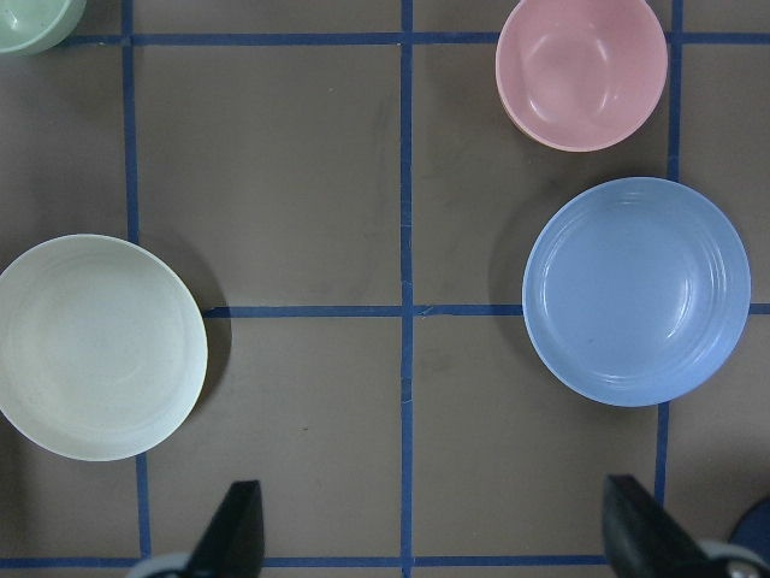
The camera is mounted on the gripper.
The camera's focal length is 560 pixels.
breadth of the blue plate at pixel <638, 295>: 20 cm
